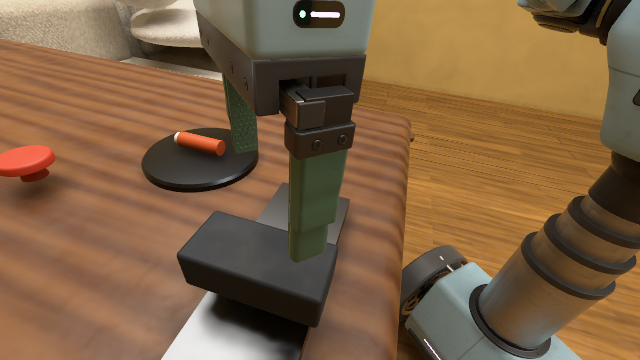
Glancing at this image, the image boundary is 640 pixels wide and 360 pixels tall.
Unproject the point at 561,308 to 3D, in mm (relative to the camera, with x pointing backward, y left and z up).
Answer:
(-561, -497, -265)

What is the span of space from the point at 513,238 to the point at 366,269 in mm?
1536

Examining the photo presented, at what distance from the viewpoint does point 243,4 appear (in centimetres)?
8.0

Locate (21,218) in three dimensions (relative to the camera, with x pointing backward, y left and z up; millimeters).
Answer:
(-366, 401, -52)

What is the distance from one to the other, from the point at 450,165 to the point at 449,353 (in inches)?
59.91

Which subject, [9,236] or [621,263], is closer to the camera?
[9,236]

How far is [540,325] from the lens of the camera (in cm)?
60.7

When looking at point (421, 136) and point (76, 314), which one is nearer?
point (76, 314)

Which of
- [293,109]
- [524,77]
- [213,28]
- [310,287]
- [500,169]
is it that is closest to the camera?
[293,109]

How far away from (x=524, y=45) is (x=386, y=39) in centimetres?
143.9

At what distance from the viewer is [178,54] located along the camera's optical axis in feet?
5.933

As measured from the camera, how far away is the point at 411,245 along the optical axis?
1.395 metres

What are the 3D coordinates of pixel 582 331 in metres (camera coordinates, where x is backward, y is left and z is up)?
(-1.109, -1.069, -0.617)

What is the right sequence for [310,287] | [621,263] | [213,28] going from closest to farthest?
[213,28] → [310,287] → [621,263]

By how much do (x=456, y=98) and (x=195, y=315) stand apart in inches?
142.96

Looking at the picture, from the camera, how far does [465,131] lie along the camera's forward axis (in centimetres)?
253.5

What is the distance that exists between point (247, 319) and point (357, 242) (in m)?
0.176

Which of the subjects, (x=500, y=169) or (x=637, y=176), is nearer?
(x=637, y=176)

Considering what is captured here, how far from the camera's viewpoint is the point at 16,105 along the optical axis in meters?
0.614

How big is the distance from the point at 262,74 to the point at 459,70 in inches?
146.56

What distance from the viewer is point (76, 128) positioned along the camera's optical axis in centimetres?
55.7

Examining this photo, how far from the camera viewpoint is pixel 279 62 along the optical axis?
9.2 cm

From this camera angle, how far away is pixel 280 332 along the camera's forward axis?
255 millimetres
